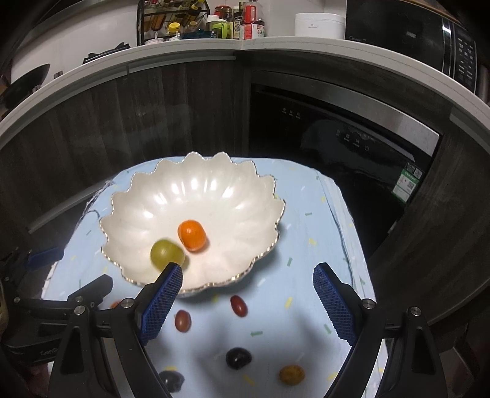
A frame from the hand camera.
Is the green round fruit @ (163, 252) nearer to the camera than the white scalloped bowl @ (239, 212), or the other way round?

The green round fruit.

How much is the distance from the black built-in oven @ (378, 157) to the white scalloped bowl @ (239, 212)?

Around 0.327 metres.

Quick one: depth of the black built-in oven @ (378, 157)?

Around 0.328 metres.

